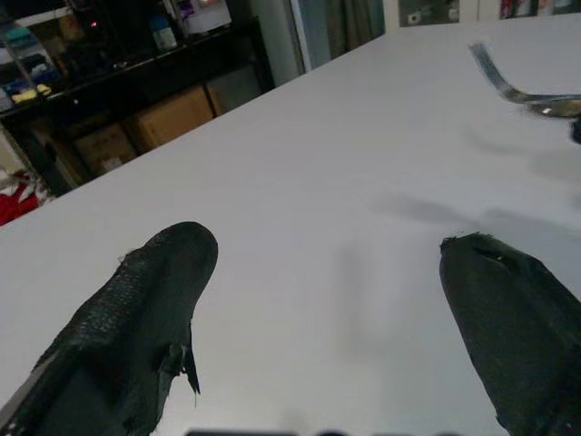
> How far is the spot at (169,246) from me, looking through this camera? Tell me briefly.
8.0 centimeters or so.
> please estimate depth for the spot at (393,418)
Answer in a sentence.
It's roughly 18.2 centimeters from the lens.
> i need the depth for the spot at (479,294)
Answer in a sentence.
The camera is 8.3 centimeters from the spot at (479,294).
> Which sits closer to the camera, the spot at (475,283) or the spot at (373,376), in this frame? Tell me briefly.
the spot at (475,283)
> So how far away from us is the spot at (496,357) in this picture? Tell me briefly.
7.8 centimeters or so.
